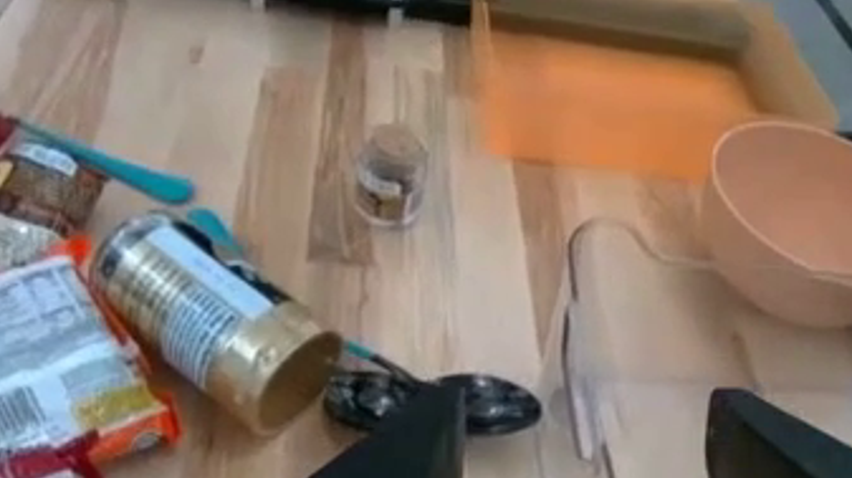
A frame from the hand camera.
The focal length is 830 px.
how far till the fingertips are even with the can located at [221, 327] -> The can located at [221, 327] lies ahead of the gripper tips, along the gripper axis, by 235 mm.
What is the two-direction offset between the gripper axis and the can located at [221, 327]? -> The sideways and vertical offset from the gripper's axis to the can located at [221, 327] is 139 mm to the left and 91 mm down.
